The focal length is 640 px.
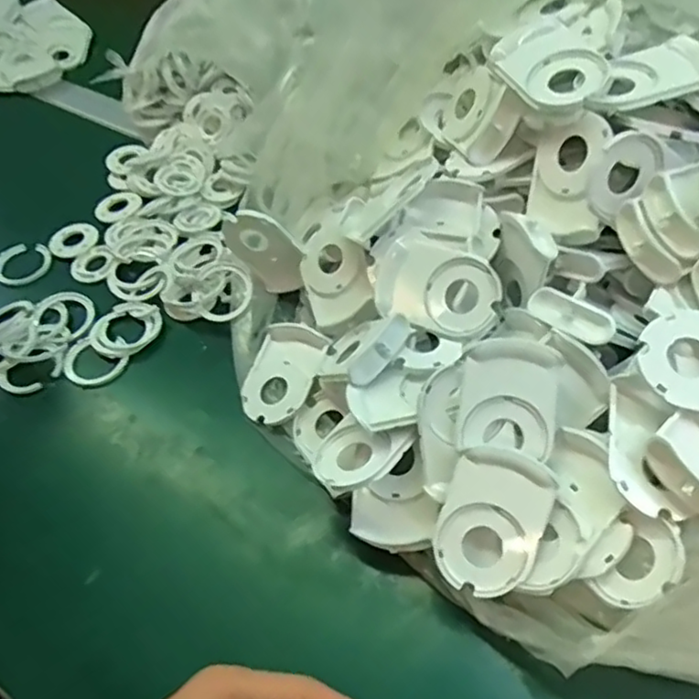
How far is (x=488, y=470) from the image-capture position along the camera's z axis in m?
0.362

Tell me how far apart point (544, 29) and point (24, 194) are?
0.703 metres

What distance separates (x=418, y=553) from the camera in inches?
16.06

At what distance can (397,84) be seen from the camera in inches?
22.89

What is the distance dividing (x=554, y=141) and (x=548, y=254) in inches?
3.25

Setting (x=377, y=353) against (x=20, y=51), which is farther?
(x=20, y=51)

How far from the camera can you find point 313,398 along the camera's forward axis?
1.585 feet

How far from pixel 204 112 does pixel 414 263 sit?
1.216 feet

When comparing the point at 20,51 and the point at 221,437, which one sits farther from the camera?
the point at 20,51

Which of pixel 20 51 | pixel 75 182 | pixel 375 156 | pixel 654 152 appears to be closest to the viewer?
pixel 654 152

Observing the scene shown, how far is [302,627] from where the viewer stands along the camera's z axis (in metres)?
0.402

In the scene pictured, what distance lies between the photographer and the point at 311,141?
55.3 centimetres

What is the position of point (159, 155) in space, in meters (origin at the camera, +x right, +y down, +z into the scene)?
(-0.197, -0.201, 0.691)

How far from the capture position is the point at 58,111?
31.67 inches

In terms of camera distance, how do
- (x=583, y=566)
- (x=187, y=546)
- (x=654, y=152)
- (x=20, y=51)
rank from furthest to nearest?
(x=20, y=51) > (x=187, y=546) > (x=654, y=152) > (x=583, y=566)

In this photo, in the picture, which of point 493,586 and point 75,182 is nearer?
point 493,586

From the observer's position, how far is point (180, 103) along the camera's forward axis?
75.8 centimetres

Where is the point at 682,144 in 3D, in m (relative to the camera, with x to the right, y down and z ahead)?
(0.214, -0.132, 0.409)

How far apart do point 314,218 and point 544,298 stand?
0.253 m

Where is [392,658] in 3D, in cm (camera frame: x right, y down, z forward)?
(2.7, 18.9, 38.5)

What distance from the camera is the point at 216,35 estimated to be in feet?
2.150

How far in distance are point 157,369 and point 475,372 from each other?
28.6 centimetres

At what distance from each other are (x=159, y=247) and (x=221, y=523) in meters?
0.278
